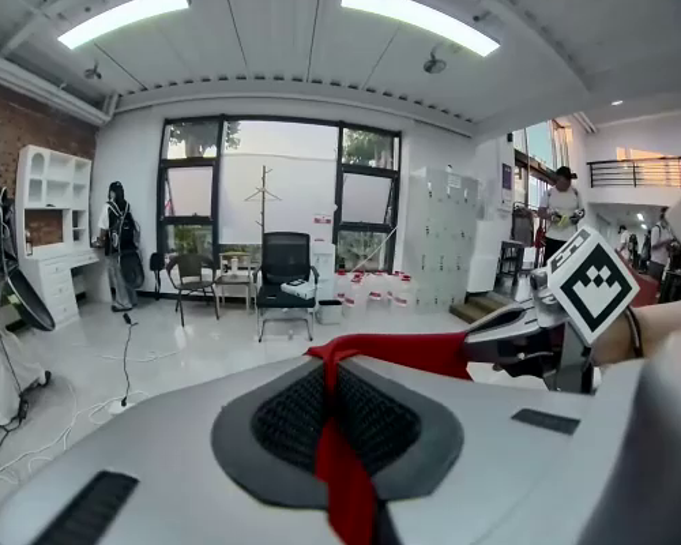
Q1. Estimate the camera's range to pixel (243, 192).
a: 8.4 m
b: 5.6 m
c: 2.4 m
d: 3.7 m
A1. c

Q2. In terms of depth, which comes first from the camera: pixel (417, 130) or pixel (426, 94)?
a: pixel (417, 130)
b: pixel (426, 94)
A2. b

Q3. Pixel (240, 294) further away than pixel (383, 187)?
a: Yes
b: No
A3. b

